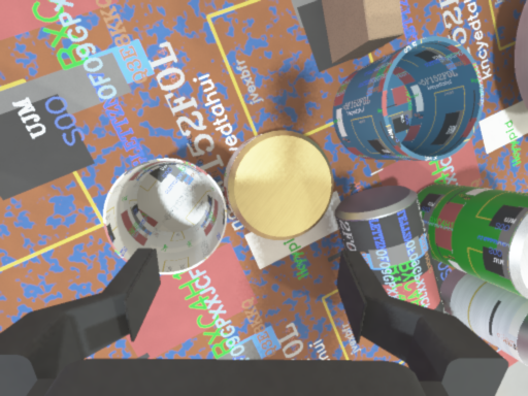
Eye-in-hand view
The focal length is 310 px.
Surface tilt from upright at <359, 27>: 0°
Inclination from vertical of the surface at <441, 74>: 0°
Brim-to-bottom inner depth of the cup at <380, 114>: 70 millimetres
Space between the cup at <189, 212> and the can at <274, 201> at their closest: 10 millimetres
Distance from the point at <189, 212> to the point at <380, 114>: 159 millimetres
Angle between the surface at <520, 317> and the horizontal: 90°
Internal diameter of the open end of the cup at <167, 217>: 64 millimetres
